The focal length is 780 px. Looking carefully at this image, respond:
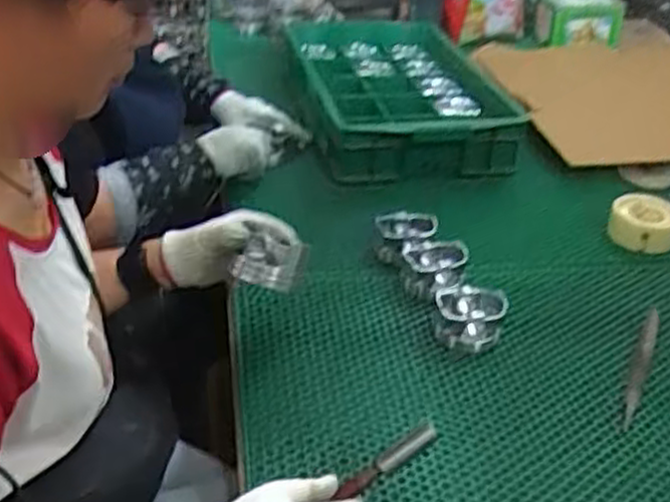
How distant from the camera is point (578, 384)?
34.14 inches

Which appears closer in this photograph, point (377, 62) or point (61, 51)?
point (61, 51)

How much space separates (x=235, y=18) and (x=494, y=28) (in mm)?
572

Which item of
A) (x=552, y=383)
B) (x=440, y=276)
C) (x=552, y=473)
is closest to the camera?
(x=552, y=473)

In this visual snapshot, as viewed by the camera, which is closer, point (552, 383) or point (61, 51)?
point (61, 51)

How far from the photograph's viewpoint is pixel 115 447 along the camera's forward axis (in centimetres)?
69.9

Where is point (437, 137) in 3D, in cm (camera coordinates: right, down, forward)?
(15.7, -17.5, 118.9)

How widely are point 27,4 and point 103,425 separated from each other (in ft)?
1.248

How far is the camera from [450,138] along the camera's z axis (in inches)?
47.03

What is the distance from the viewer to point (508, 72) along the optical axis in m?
1.697

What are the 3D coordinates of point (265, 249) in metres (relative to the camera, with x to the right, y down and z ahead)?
(-0.069, -0.002, 0.781)

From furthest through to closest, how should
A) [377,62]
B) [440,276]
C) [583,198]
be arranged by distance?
[377,62]
[583,198]
[440,276]

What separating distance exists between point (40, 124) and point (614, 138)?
52.40 inches

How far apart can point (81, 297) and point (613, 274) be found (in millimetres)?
684

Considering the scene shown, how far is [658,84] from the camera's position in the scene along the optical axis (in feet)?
5.288

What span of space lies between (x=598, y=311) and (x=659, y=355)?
0.099 metres

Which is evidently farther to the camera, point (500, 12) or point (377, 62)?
point (500, 12)

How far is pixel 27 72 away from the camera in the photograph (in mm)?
540

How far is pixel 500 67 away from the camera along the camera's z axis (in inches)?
67.04

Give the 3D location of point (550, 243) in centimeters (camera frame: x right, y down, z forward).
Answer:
(30.3, -1.1, 108.6)

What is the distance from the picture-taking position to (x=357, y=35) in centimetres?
155.4

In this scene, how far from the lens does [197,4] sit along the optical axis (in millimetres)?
2428

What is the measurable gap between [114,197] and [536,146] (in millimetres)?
651
